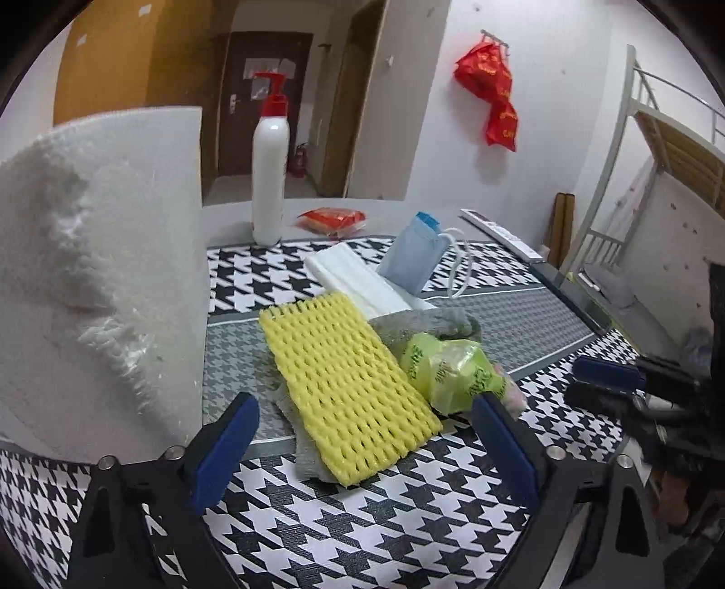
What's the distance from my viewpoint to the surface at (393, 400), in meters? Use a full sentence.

From where the picture was taken, the surface at (393, 400) is about 0.146 m away.

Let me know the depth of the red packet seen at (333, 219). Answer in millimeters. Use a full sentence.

The red packet seen at (333, 219) lies at roughly 334 mm from the camera.

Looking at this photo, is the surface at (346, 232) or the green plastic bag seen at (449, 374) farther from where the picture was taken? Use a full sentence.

Between the surface at (346, 232) and the green plastic bag seen at (449, 374), the greater distance from the camera belongs to the surface at (346, 232).

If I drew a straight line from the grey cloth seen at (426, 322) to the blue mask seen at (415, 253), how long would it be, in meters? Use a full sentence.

A string stretched from the grey cloth seen at (426, 322) to the blue mask seen at (415, 253) would measure 0.063 m.

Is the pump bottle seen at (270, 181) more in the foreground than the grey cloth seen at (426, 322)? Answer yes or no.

No

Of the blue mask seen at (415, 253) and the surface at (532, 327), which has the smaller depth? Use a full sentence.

Of the blue mask seen at (415, 253) and the surface at (532, 327), the camera is closer to the blue mask seen at (415, 253).

